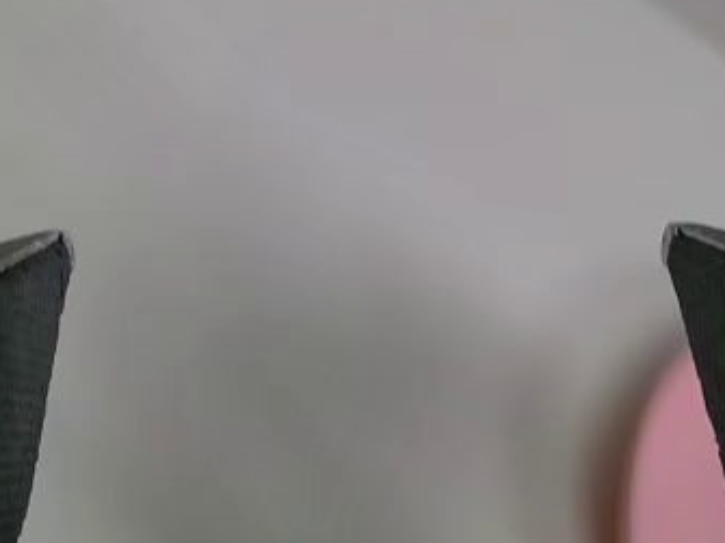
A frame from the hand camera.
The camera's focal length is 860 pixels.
From the viewpoint of this photo, pixel (x=680, y=258) is ten centimetres away.
The distance between the lens and pixel (x=600, y=526) is twenty-four centimetres.
Of pixel (x=602, y=537) and pixel (x=33, y=440), the shallower in depth is pixel (x=33, y=440).
Measured in 3D, the distance from pixel (x=680, y=258) to pixel (x=33, y=440) is eight centimetres.
The estimated depth of pixel (x=518, y=494) from the camera is twenty-three centimetres.
